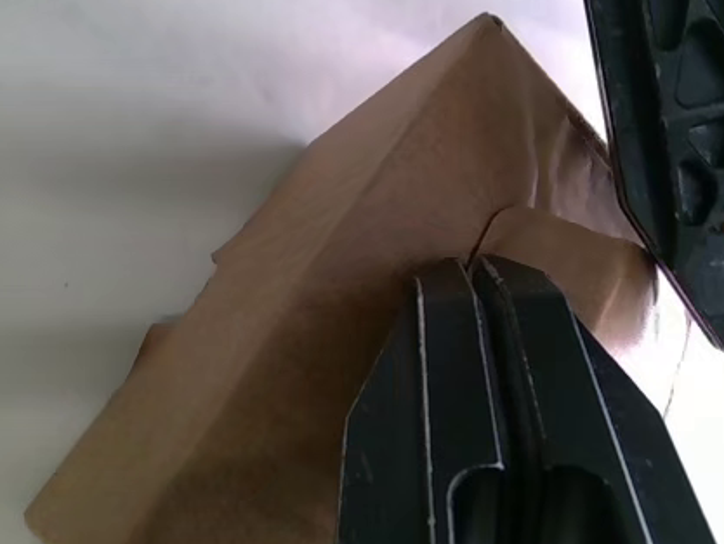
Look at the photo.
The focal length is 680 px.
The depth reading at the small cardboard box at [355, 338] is four inches.
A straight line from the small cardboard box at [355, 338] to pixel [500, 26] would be two inches long.
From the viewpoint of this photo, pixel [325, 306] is three inches away.
